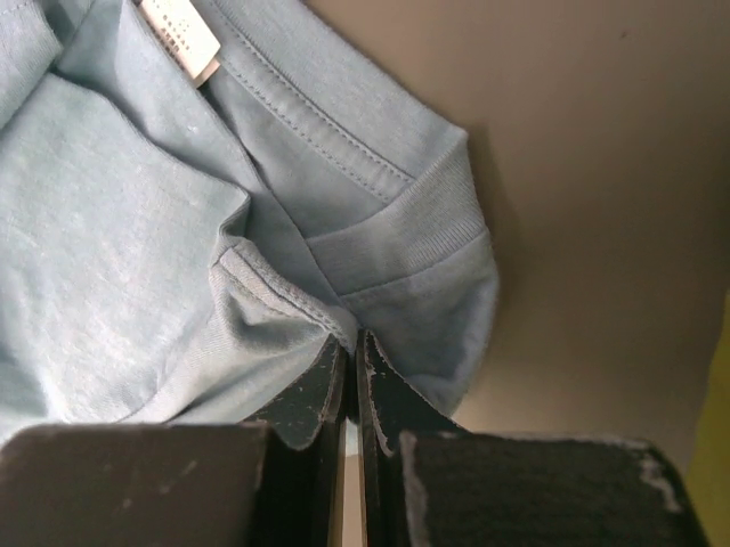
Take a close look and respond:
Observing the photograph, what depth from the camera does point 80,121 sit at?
149 millimetres

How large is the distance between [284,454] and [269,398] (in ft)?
0.413

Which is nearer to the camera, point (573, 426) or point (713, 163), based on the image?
point (713, 163)

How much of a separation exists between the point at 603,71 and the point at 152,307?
16.0cm

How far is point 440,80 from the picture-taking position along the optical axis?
12.0 centimetres

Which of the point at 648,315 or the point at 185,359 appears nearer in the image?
the point at 648,315

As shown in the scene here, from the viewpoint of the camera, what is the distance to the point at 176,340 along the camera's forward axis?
0.538 feet

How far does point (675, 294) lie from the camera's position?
0.122 meters

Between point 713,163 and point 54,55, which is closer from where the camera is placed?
point 713,163

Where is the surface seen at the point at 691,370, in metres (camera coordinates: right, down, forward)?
(0.094, 0.027, 0.127)

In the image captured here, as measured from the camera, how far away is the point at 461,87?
0.119 metres

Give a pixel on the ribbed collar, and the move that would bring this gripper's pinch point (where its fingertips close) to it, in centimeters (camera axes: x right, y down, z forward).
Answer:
(428, 227), offset (2.2, -3.5, -1.9)

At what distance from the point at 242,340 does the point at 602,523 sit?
0.430ft

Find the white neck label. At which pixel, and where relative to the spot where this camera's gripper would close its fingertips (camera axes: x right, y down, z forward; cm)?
(180, 34), offset (-5.0, -9.1, -1.9)

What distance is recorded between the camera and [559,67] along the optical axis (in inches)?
4.42

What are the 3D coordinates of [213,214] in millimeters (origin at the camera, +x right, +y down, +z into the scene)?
(-49, -20, 146)

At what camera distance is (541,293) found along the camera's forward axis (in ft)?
0.429

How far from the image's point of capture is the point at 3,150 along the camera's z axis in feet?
0.514

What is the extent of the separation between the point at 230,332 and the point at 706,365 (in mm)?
143
